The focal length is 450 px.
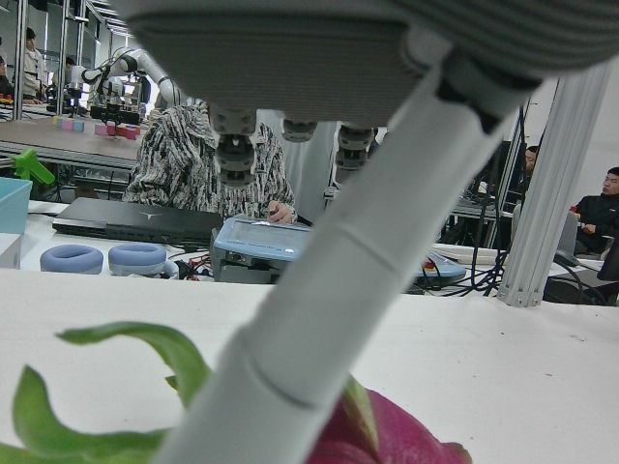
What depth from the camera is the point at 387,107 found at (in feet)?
0.335

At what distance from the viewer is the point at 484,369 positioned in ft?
1.594

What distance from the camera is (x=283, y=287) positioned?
76 mm

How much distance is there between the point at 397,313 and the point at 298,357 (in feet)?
1.792

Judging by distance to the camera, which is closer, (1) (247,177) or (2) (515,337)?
(1) (247,177)

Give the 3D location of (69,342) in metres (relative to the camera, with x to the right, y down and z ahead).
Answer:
(-0.214, 0.100, 0.395)

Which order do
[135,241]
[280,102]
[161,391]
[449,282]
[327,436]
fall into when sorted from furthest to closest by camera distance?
1. [449,282]
2. [135,241]
3. [161,391]
4. [327,436]
5. [280,102]

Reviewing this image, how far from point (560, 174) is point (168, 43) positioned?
0.705 meters

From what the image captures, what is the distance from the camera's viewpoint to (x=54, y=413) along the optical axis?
0.307 metres

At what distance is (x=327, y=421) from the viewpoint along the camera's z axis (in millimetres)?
186

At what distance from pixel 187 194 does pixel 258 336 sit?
4.740 ft

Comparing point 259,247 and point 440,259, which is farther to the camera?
point 440,259

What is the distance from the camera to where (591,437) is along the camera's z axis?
0.394 meters

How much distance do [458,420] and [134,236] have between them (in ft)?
2.539

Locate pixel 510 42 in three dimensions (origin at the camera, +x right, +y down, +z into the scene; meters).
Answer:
(0.029, -0.027, 0.065)

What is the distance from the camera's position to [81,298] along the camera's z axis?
18.93 inches

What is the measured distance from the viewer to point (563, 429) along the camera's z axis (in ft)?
1.308

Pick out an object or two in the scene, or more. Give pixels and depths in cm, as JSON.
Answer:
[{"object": "fruit", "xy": [397, 440], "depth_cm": 19.0}]
